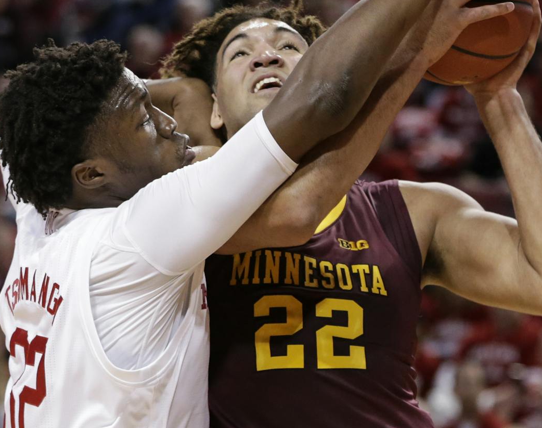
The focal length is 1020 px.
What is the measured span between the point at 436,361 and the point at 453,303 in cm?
61

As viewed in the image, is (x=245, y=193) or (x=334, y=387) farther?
(x=334, y=387)

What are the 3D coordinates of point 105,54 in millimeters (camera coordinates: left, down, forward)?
(435, -420, 2673)

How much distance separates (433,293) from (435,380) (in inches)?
33.4

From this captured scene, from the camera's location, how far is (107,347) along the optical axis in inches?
97.7

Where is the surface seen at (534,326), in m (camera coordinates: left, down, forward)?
(-1.99, 0.85, 7.64)

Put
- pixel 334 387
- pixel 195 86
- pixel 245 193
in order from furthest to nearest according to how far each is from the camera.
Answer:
1. pixel 195 86
2. pixel 334 387
3. pixel 245 193

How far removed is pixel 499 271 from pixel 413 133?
6.68 metres

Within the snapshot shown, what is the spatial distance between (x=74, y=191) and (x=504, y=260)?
125cm

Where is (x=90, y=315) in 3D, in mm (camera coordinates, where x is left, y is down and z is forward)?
(434, 243, 2464)

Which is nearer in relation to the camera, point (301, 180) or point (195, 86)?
point (301, 180)

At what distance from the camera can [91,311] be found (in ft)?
8.17

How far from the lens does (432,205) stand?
3114 mm

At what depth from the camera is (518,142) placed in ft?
9.66

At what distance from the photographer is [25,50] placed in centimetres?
961

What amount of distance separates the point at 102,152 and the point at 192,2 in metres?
7.75

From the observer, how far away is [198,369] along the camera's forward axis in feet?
8.76

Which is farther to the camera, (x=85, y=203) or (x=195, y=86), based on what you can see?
(x=195, y=86)

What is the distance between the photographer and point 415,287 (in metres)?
3.00

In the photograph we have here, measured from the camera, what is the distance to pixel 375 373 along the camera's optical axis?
2.85 metres

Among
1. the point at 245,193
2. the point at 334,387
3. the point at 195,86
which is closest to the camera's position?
the point at 245,193

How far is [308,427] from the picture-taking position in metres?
2.78

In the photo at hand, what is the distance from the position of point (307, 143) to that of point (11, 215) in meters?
6.59
